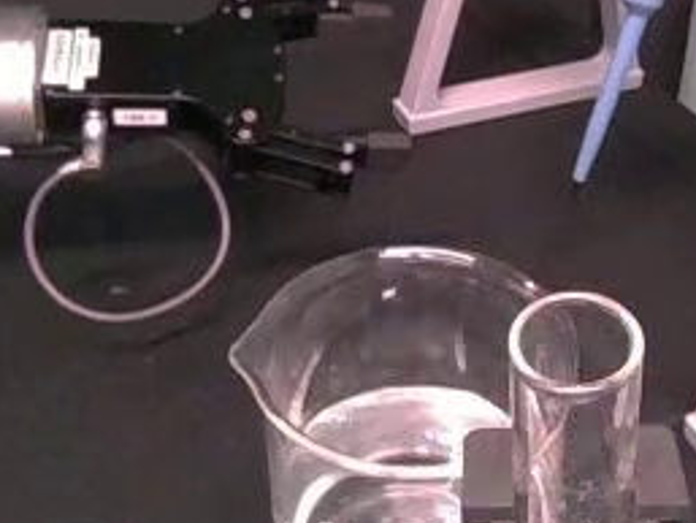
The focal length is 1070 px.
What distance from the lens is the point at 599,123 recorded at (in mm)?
454

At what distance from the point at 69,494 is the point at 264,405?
6.45 inches

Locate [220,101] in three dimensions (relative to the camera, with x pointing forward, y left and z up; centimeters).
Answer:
(44.2, 5.1, 6.6)

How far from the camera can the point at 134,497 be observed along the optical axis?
426 millimetres

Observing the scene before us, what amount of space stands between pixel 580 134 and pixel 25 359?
330 millimetres

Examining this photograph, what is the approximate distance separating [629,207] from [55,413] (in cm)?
30.4

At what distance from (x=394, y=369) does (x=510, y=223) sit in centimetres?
20.8

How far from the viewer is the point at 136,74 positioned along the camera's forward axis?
0.445 m

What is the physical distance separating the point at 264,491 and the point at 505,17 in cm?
43.4

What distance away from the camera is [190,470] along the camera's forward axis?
0.436m

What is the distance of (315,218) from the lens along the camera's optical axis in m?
0.558

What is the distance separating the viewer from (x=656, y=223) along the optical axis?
55.7cm

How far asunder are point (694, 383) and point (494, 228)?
13.8 centimetres

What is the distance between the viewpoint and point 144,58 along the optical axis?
1.478ft

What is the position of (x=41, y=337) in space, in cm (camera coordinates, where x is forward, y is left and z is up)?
(49.5, 13.2, -3.2)

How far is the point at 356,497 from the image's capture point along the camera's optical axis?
0.947 ft

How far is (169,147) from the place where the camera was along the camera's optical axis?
0.610m

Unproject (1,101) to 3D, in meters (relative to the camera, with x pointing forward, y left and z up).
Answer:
(0.431, 0.134, 0.063)
